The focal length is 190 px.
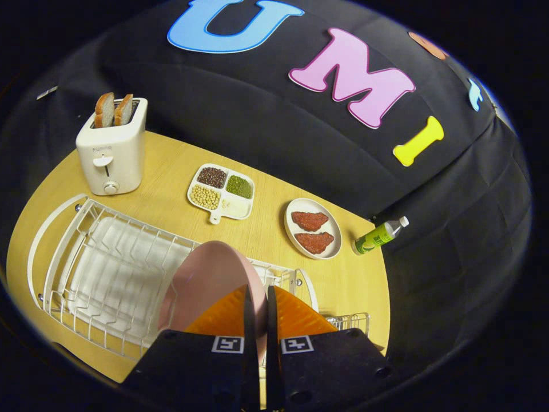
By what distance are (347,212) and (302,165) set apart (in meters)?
0.269

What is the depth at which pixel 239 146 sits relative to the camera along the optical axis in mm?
580

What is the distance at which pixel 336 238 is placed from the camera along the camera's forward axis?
525 mm

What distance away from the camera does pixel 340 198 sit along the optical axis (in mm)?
809

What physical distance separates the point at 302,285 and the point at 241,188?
31.0 centimetres

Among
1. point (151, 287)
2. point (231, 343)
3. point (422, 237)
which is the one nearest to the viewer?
point (231, 343)

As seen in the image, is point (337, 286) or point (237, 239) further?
point (337, 286)

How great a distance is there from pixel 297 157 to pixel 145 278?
58.9 centimetres

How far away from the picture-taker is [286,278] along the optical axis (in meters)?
0.336

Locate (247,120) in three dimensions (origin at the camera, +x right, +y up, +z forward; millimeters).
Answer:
(-76, 296, 507)

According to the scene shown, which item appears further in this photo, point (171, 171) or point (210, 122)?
point (210, 122)

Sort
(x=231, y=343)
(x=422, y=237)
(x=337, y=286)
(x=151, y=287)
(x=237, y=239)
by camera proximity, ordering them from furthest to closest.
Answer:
(x=422, y=237) > (x=337, y=286) > (x=237, y=239) > (x=151, y=287) > (x=231, y=343)

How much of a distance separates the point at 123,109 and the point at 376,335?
949 mm

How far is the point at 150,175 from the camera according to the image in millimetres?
375

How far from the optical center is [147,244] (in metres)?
0.270

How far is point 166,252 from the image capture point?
0.920ft

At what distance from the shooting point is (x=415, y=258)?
2.709 feet

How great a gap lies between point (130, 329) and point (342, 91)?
0.783m

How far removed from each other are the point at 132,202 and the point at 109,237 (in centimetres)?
10.8

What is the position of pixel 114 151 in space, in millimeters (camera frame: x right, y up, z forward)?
(-263, 110, 213)

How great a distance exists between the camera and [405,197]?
2.917ft

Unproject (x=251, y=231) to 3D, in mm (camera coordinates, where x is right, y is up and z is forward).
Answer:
(-52, -66, 419)

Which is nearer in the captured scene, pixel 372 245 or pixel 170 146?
pixel 170 146
